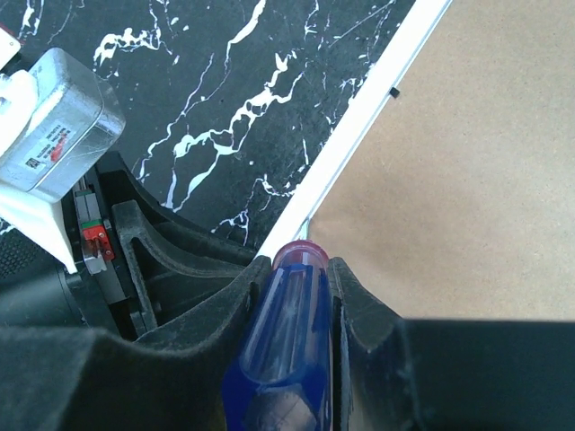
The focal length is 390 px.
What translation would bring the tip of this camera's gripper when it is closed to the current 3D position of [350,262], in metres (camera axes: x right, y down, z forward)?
(0.037, 0.011, 0.097)

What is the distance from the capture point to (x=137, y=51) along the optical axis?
0.309 m

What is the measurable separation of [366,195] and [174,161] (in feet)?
0.495

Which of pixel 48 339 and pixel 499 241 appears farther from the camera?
pixel 499 241

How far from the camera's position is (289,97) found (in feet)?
0.865

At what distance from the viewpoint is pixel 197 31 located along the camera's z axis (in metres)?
0.288

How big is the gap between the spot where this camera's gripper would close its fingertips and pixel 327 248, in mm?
104

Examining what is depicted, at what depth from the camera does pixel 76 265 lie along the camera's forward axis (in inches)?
6.39

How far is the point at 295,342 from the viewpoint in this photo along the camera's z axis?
9.7cm

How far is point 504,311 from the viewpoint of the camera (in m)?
0.212

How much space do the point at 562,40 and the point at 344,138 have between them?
127mm

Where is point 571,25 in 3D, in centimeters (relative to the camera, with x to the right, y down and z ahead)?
(14.8, -9.9, 19.1)

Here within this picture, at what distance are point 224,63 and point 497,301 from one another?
238 millimetres

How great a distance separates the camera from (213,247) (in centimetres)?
24.1

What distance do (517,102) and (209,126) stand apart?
201 mm

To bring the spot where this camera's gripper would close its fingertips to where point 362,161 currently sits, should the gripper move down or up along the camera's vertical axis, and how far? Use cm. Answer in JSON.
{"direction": "up", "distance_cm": 5.3}

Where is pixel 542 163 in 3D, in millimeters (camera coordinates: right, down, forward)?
(138, -28, 200)

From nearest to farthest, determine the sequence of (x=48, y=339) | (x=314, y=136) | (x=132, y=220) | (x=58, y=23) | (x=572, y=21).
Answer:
(x=48, y=339) < (x=132, y=220) < (x=572, y=21) < (x=314, y=136) < (x=58, y=23)

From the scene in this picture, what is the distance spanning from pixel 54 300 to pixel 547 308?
24.7cm

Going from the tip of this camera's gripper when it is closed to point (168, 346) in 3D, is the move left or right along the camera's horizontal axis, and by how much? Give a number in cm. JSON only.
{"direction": "left", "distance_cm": 2.4}

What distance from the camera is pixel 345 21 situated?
24.6 cm

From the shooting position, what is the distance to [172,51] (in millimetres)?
297

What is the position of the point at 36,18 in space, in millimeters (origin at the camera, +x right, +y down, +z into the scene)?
(-212, -168, 347)

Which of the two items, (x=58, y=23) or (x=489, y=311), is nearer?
(x=489, y=311)

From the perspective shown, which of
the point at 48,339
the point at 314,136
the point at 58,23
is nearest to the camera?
the point at 48,339

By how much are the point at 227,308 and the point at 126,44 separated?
0.291m

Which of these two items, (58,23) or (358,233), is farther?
(58,23)
